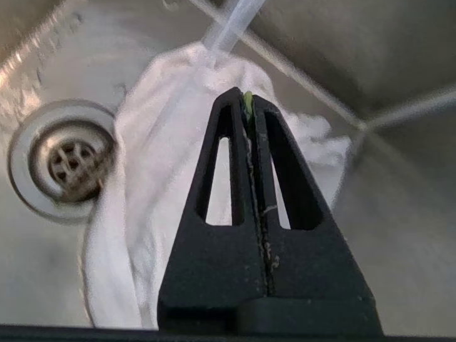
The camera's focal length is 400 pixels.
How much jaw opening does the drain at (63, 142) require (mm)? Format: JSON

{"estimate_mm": 102}

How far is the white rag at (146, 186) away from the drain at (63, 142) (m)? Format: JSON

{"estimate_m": 0.099}

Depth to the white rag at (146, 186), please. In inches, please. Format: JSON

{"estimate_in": 16.9}

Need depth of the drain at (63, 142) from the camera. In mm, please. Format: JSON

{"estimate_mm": 424}

